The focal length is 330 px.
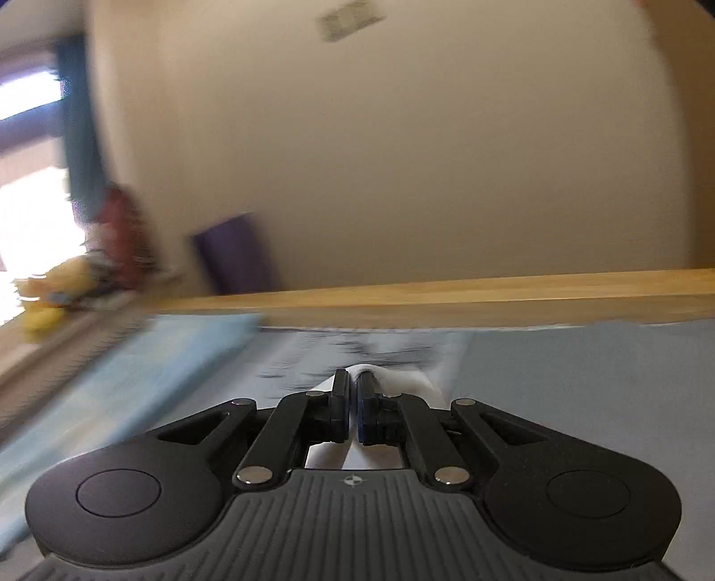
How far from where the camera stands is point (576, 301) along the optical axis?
0.318m

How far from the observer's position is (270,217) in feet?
3.396

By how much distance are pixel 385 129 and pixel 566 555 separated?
854 millimetres

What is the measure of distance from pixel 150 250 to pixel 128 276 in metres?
0.128

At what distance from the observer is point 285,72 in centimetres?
79.0

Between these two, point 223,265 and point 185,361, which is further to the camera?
point 223,265

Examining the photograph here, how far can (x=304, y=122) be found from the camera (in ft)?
2.745

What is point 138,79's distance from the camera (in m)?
0.897

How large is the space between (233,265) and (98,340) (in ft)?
1.787

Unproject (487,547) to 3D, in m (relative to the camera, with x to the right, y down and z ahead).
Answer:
(0.020, 0.037, 0.038)

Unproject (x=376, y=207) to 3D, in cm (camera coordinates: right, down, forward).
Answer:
(5.0, -25.0, 85.3)

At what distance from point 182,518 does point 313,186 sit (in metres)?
0.951

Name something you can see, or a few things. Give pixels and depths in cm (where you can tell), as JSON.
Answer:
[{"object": "wooden bed rail", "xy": [447, 299], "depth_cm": 41.4}, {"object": "beige wall", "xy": [402, 156], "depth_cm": 75.9}, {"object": "bright window", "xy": [27, 178]}]

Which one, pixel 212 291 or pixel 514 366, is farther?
pixel 212 291

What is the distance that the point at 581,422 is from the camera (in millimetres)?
208

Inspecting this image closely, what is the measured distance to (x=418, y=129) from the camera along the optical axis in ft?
2.326

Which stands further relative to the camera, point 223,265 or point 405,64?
point 223,265

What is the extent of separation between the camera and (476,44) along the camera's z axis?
54.7 cm
